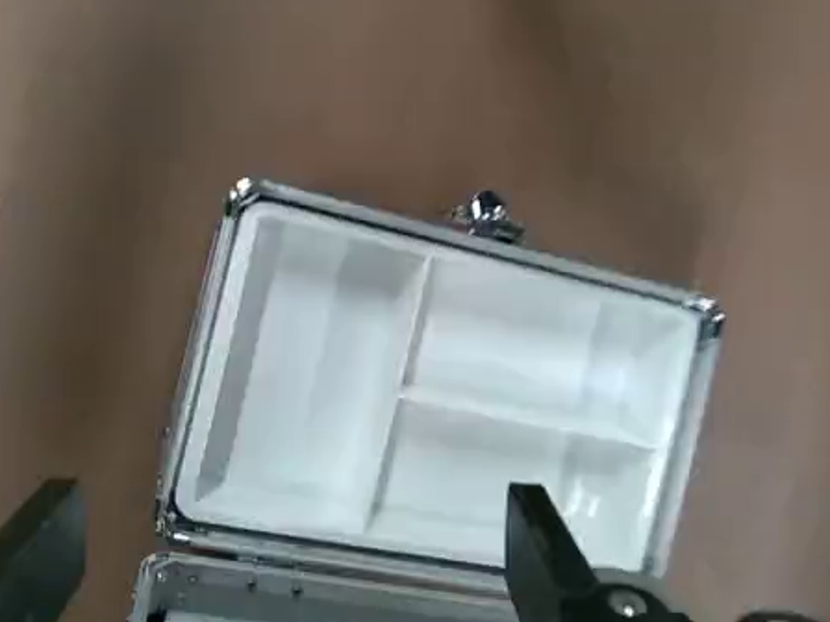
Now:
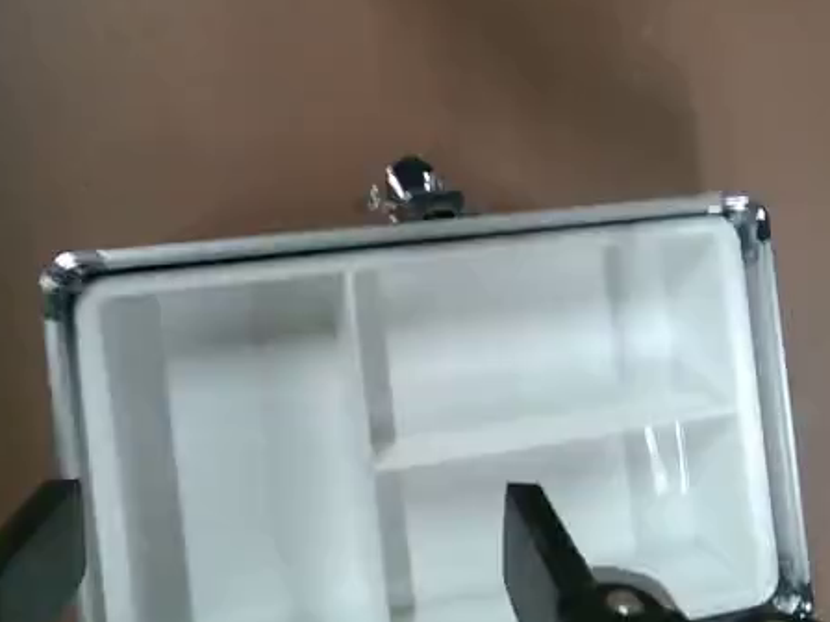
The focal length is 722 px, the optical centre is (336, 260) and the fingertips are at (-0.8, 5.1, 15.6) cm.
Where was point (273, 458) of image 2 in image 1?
[322, 368]
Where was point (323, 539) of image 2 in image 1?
[336, 437]
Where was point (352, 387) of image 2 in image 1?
[399, 340]
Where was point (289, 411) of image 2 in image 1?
[345, 339]
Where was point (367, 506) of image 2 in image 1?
[379, 425]
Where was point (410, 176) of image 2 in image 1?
[486, 205]
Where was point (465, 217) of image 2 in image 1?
[518, 246]
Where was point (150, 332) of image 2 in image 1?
[275, 247]
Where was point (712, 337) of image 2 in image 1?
[654, 394]
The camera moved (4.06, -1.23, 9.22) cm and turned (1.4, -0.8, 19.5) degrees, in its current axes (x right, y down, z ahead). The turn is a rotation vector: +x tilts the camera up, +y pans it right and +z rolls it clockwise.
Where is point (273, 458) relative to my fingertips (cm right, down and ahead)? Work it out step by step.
Same point in image 1: (322, 368)
Lens distortion: small
With the camera's turn undone = (322, 368) rotated by (-1.4, 0.8, -19.5) degrees = (372, 383)
Parallax in x = 372 - 273 = 99 px
Pixels from centre = 372 - 336 = 36 px
Depth = (focal length * move right - pixels from centre * move ahead) / parallax = (722 * 4.06 - 36 * 9.22) / 99 = (2931.32 - 331.92) / 99 = 2599.4 / 99 = 26.3 cm
Right of the camera = (x - centre x) * depth / focal length = (273 - 336) * 26.3 / 722 = -2.3 cm
Down from the camera = (y - centre y) * depth / focal length = (458 - 260) * 26.3 / 722 = 7.2 cm
Offset = (right, down, depth) - fingertips = (-2.3, 7.2, 26.3) - (-0.8, 5.1, 15.6) = (-1.5, 2.1, 10.7) cm
Between the fingers? no
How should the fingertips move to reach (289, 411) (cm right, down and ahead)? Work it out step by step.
Same point in image 1: (345, 339)
Lens distortion: small
With the camera's turn undone = (345, 339) rotated by (-1.4, 0.8, -19.5) degrees = (384, 347)
Parallax in x = 384 - 289 = 95 px
Pixels from centre = 384 - 336 = 48 px
Depth = (focal length * move right - pixels from centre * move ahead) / parallax = (722 * 4.06 - 48 * 9.22) / 95 = (2931.32 - 442.56) / 95 = 2488.76 / 95 = 26.2 cm
Right of the camera = (x - centre x) * depth / focal length = (289 - 336) * 26.2 / 722 = -1.7 cm
Down from the camera = (y - centre y) * depth / focal length = (411 - 260) * 26.2 / 722 = 5.5 cm
Offset = (right, down, depth) - fingertips = (-1.7, 5.5, 26.2) - (-0.8, 5.1, 15.6) = (-0.9, 0.4, 10.6) cm
Between the fingers? no
